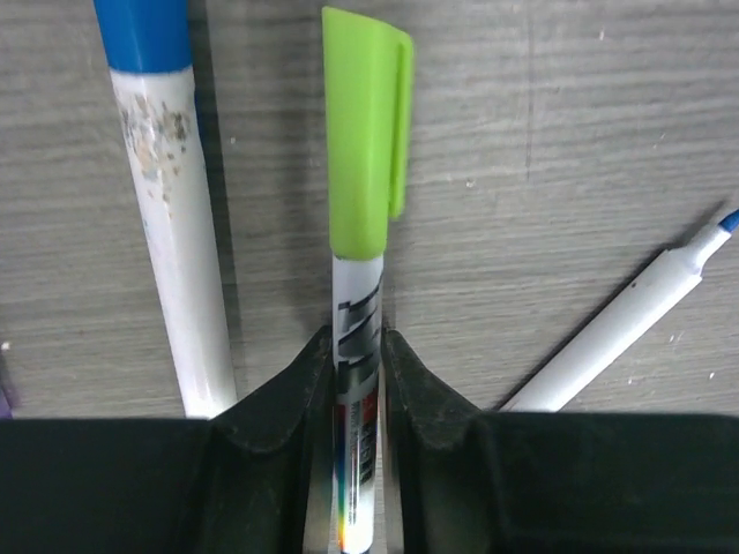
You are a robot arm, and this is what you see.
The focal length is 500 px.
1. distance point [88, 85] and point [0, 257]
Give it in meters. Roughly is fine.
0.05 meters
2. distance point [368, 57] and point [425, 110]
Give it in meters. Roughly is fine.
0.03 meters
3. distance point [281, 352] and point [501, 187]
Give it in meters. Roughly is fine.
0.08 meters
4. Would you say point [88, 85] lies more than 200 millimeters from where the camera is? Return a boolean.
false
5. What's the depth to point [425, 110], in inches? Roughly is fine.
4 inches
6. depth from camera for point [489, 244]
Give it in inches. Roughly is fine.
5 inches
